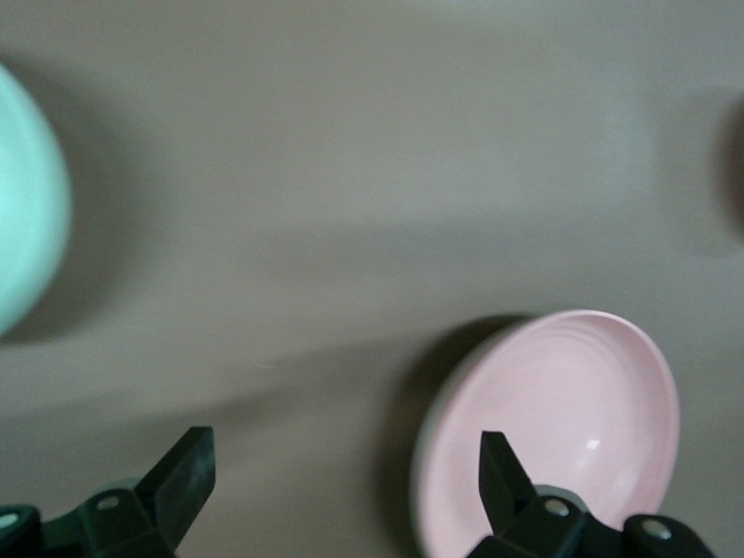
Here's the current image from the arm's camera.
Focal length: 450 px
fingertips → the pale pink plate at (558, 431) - 199 mm
